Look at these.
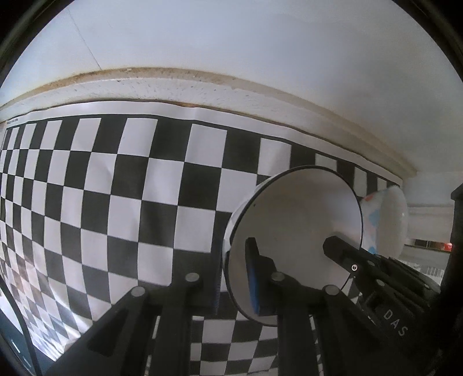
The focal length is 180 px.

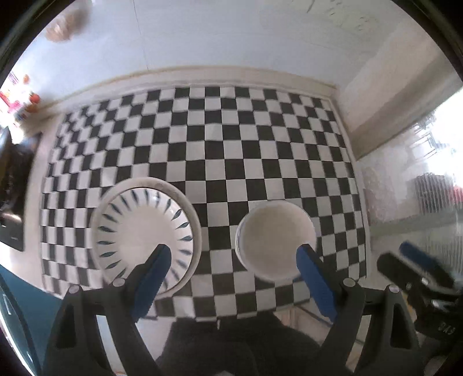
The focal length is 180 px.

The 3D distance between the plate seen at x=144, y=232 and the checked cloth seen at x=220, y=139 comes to 240 mm.
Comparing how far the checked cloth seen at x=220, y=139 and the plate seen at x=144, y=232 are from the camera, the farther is the checked cloth.
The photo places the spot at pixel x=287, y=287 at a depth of 311 mm.
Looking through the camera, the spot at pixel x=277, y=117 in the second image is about 403 mm away.
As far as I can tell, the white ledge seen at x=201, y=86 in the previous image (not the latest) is 203 mm from the camera.
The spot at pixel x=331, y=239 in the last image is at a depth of 349 mm.
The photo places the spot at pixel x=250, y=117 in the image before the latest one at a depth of 219 mm.
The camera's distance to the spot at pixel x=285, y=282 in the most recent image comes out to 313 mm.
